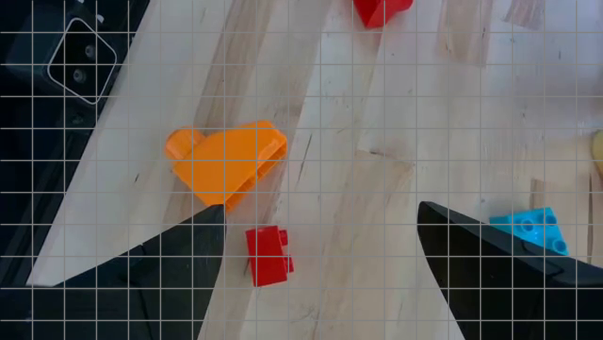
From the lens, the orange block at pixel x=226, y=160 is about 7.3 inches away.
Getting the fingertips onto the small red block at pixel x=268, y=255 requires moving 1.1 inches to the left, 2.1 inches down and 2.0 inches forward.
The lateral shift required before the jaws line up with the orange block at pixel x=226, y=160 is 2.2 inches to the left.
